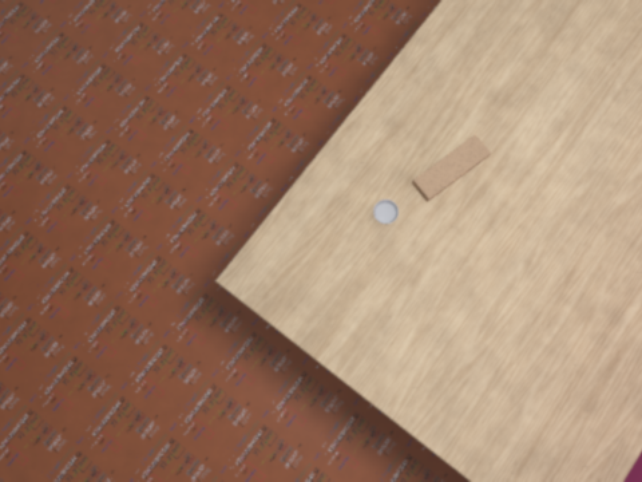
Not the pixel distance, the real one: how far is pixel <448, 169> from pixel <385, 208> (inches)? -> 5.9 inches.
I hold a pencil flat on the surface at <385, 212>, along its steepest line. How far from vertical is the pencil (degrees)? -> 90 degrees.
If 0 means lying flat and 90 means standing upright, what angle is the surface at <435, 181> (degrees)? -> 1 degree.
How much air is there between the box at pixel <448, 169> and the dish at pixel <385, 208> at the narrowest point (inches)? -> 2.2 inches.
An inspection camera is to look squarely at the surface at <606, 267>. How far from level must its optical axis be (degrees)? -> 90 degrees.
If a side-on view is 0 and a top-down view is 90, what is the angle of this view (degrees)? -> 79 degrees.
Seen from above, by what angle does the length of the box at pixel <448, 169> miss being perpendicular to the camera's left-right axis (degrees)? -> 58 degrees.
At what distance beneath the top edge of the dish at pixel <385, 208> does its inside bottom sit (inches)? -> 0.4 inches.
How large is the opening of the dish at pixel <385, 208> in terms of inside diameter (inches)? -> 1.9 inches.
